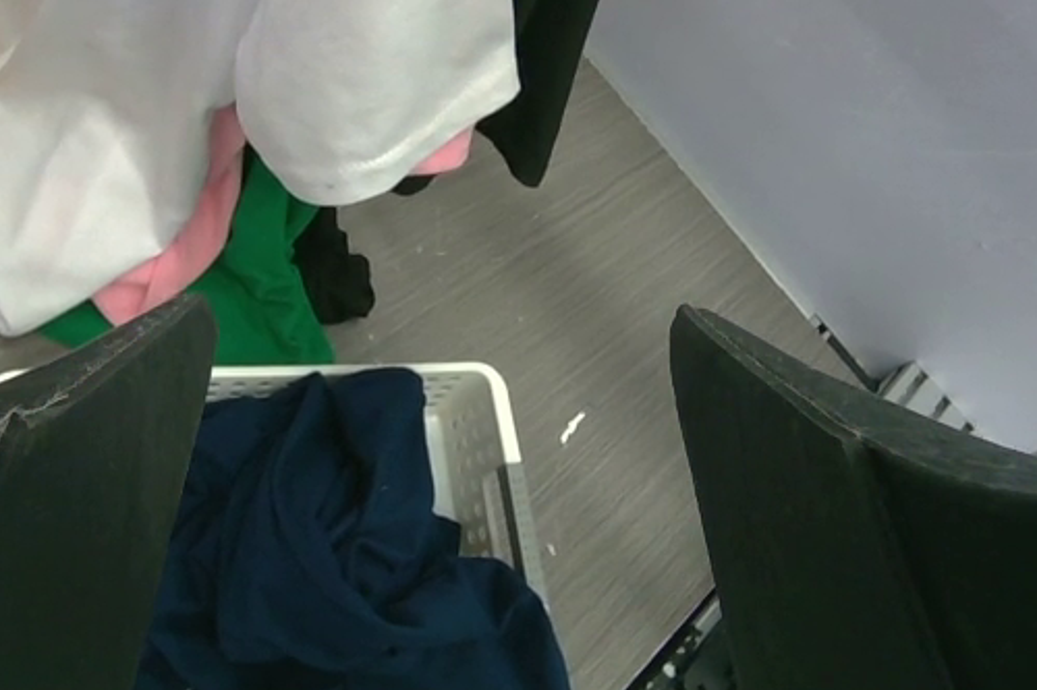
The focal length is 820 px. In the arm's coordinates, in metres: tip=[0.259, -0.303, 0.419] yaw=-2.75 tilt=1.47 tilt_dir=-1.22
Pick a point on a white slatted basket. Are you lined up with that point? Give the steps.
White slatted basket: pixel (473, 452)
Spot straight below the gripper: (235, 588)
Error right in the image ≈ 0.146 m
Error up in the image ≈ 0.100 m
Image right, in the arm's axes = (cos(yaw), sin(yaw)) = (cos(-2.75), sin(-2.75)) = (-0.924, -0.382)
Image up, in the arm's axes = (-sin(yaw), cos(yaw)) = (0.382, -0.924)
Move = error right × image right + error up × image up = 0.146 × (-0.924, -0.382) + 0.100 × (0.382, -0.924) = (-0.097, -0.148) m
New position = tip + move = (0.259, -0.303) + (-0.097, -0.148) = (0.162, -0.451) m
Distance to move = √((-0.097)² + (-0.148)²) = 0.177 m
Lined up (within 0.02 m)? 0.177 ≥ 0.02, so no
